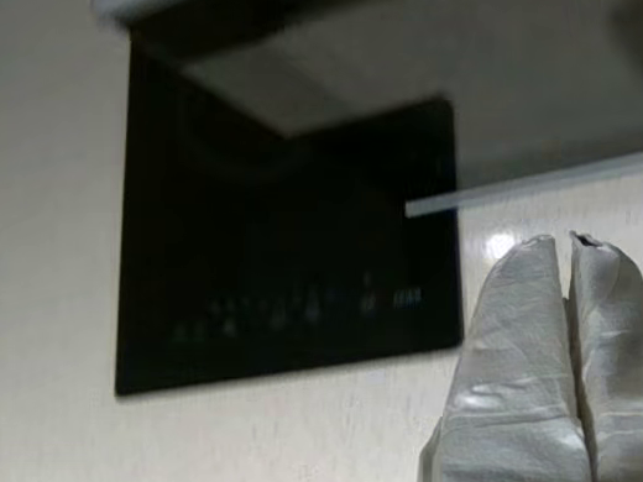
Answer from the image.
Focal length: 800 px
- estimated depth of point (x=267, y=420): 579mm
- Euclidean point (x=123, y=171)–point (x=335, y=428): 314mm
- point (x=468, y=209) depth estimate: 517mm
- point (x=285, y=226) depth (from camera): 603mm
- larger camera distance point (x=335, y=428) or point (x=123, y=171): point (x=123, y=171)
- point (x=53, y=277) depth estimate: 749mm
